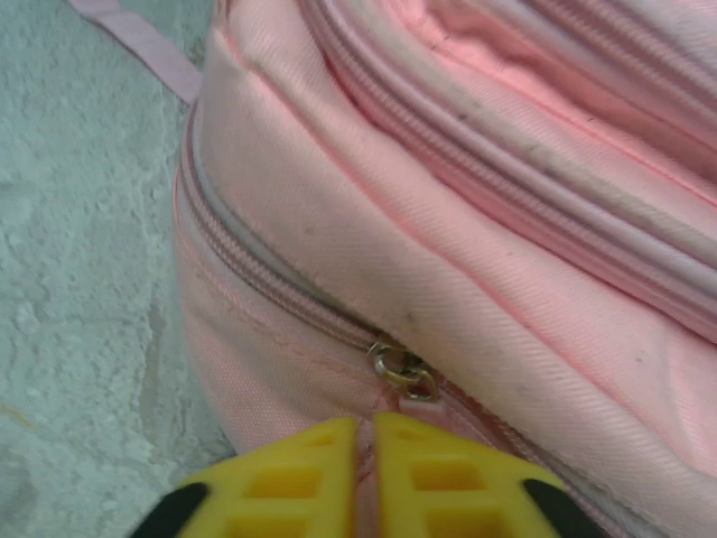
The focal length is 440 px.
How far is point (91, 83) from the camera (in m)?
0.20
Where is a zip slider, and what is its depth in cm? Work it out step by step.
Location: (397, 364)
Endpoints: (374, 343), (437, 400)
Size in pixels = √((437 - 374)² + (400 - 343)²) = 85 px
True size ≈ 1.7 cm
Depth = focal length · true size / size in pixels = 440 · 1.7 / 85 = 8.8 cm
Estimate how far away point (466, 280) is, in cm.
7.7
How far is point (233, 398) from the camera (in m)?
0.11
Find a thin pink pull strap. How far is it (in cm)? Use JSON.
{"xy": [123, 22], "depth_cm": 23.6}
